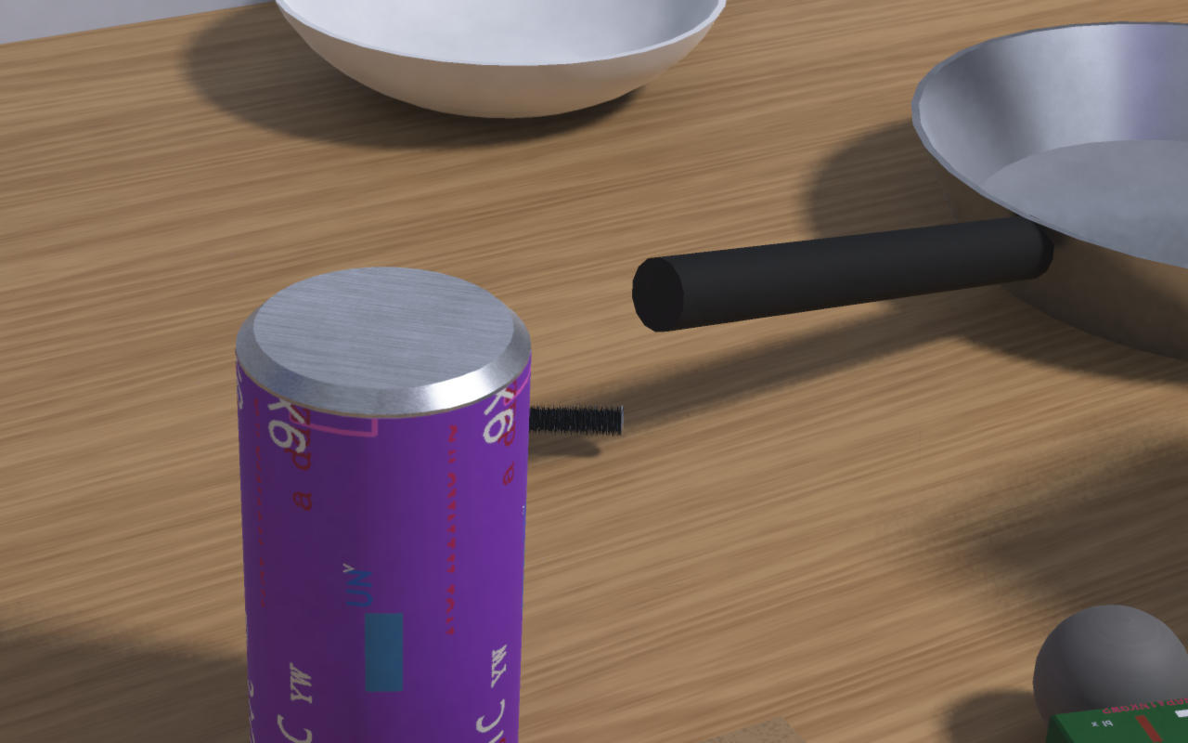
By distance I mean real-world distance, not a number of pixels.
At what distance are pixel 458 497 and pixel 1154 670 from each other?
7.16 inches

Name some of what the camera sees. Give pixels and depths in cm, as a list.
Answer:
- can (383,509): 49.0 cm

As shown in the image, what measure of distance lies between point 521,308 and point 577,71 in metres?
0.132

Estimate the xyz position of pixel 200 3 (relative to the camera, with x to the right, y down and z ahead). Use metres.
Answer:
(-0.176, -0.165, 1.014)

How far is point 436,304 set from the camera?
515 mm

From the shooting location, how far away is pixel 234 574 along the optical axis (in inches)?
24.85

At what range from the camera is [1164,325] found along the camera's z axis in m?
0.755

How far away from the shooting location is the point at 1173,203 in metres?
0.870

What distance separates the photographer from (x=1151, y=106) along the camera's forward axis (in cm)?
92.4

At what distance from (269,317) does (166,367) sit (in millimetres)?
236

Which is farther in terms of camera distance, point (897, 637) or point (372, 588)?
point (897, 637)

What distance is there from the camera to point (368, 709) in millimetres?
516

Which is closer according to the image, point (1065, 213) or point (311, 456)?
point (311, 456)

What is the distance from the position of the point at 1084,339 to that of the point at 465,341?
13.38 inches

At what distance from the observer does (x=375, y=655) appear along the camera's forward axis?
50.9cm

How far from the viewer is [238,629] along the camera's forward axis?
60.9cm

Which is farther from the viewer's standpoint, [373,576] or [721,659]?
[721,659]

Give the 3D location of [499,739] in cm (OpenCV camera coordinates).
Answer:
(-2.3, 8.8, 54.2)
